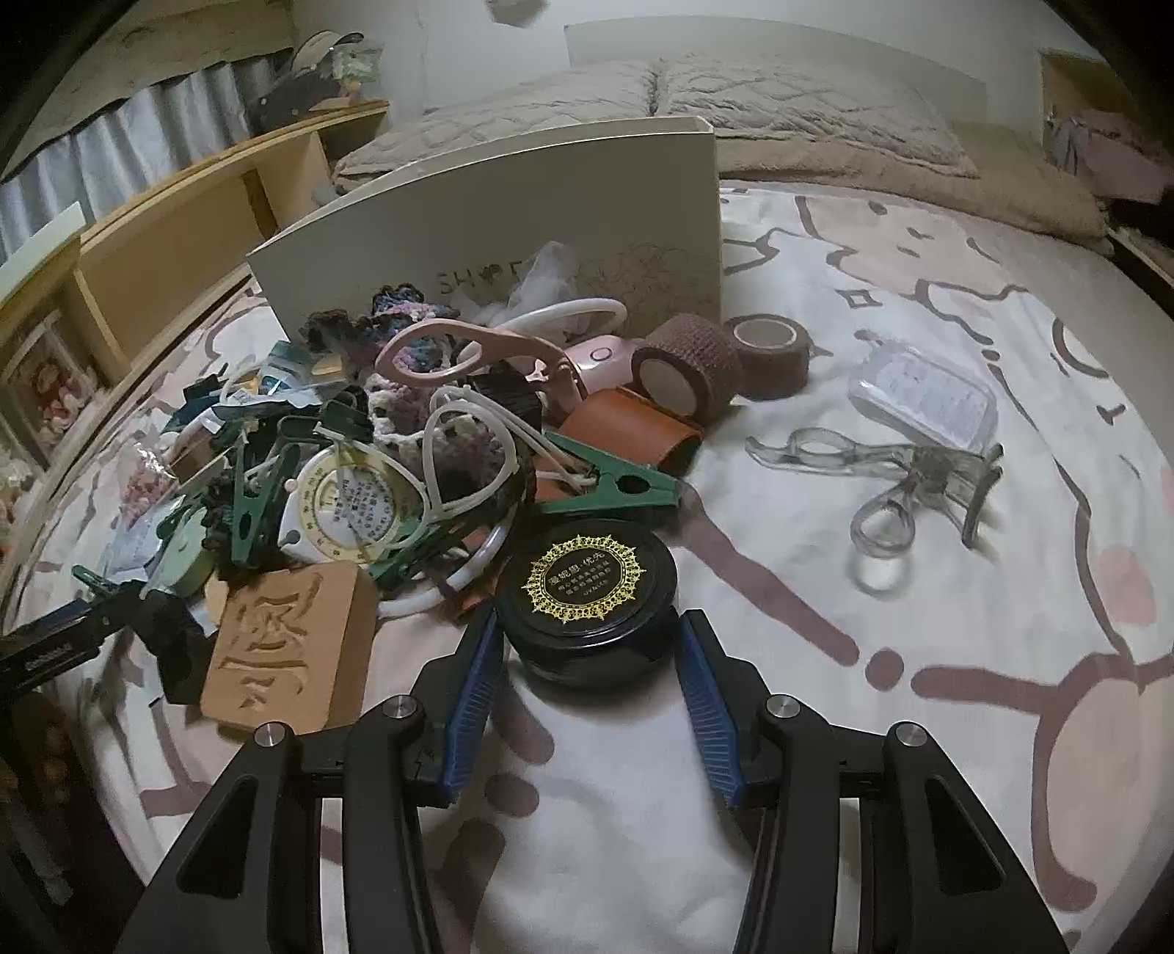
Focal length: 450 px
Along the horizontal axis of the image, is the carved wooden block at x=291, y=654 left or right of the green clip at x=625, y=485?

Left

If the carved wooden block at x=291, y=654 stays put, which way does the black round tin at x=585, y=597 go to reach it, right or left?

Left

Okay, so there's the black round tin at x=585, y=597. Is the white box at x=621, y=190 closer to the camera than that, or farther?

Farther

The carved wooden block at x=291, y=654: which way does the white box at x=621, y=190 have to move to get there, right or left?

Left

